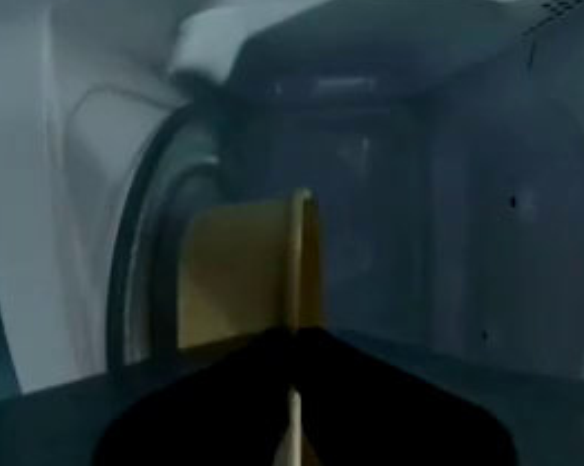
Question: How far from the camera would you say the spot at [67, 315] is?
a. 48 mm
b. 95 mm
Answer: b

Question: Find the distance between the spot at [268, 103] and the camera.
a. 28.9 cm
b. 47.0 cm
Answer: a

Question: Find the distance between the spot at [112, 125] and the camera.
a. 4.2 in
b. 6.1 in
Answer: a

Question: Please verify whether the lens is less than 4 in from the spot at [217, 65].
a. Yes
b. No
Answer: b

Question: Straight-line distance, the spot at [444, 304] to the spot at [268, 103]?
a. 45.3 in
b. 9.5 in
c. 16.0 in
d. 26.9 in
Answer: b

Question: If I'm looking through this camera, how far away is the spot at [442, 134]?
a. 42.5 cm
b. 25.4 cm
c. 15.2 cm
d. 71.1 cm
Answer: b

